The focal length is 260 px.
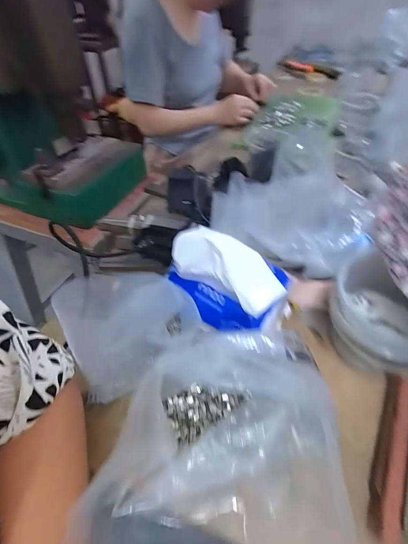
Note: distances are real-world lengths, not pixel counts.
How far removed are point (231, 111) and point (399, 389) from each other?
0.82 meters

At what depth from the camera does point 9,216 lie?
59.1cm

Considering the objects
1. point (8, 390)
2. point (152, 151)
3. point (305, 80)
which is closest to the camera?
point (8, 390)

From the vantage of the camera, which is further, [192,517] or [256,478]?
[256,478]

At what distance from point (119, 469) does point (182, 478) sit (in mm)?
48

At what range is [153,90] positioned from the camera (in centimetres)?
95.3

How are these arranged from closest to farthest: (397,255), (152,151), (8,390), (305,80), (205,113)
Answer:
(8,390), (397,255), (205,113), (152,151), (305,80)

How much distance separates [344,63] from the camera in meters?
1.27

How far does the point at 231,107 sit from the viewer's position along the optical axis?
2.617 feet

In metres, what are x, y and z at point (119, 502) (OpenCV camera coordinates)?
(-0.060, 0.164, 0.187)

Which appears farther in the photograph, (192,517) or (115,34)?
(115,34)

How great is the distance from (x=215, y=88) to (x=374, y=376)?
1004 millimetres

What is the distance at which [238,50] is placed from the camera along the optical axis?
1.19m

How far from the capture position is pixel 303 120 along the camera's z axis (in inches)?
31.54

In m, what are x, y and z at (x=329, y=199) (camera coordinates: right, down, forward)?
(0.155, -0.090, 0.323)

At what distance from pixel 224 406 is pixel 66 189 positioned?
0.47 meters

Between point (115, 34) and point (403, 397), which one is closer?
point (403, 397)

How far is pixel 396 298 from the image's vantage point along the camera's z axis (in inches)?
11.95

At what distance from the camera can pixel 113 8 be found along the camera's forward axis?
1.55m

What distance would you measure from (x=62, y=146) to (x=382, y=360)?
0.60 meters

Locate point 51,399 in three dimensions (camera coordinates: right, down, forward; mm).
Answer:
(-119, 99, 204)

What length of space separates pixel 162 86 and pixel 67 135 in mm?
574

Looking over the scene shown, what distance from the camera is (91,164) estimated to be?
560 mm
